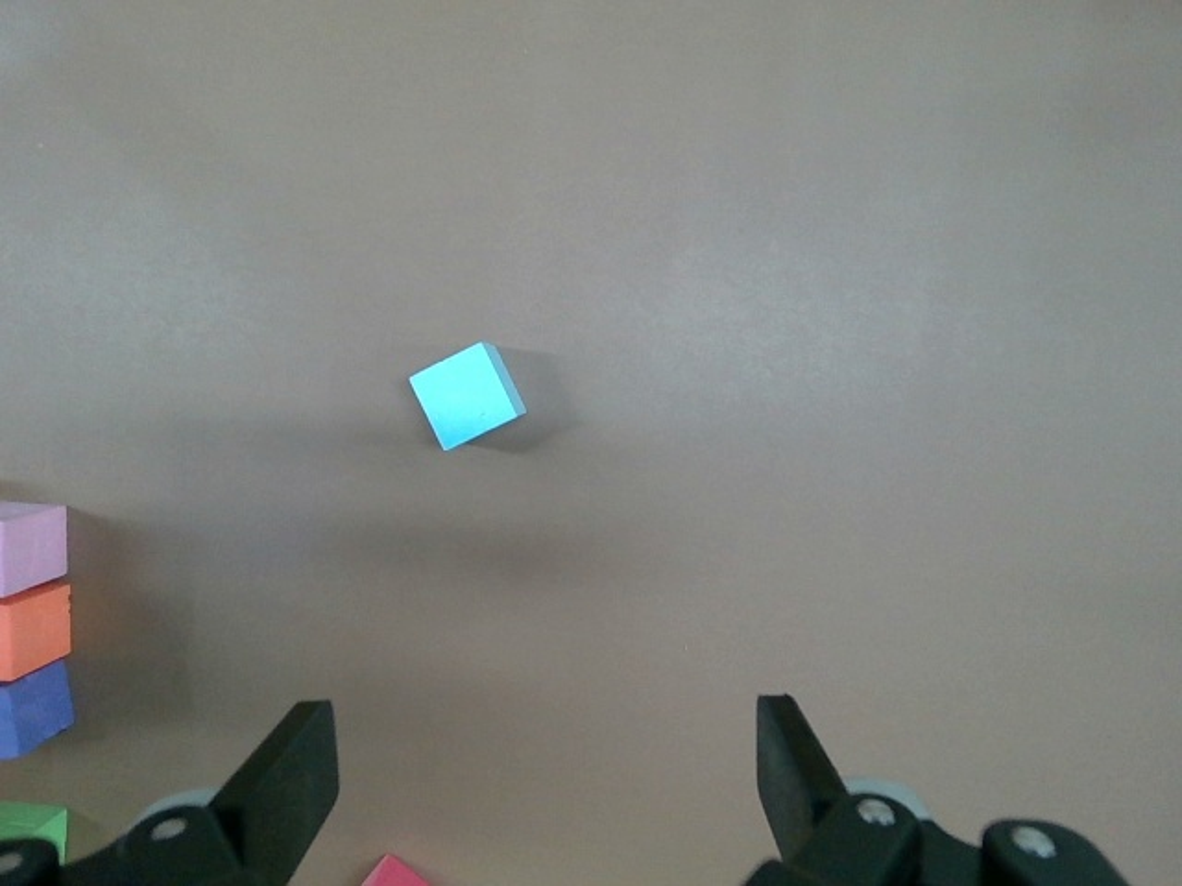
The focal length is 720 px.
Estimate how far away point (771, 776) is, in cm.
14.0
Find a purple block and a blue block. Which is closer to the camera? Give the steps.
Purple block: pixel (30, 526), depth: about 56.3 cm
Blue block: pixel (466, 392), depth: about 50.7 cm
Compare the depths: 50.7 < 56.3
Answer: blue block
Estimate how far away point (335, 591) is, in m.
0.59
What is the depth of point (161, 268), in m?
0.57
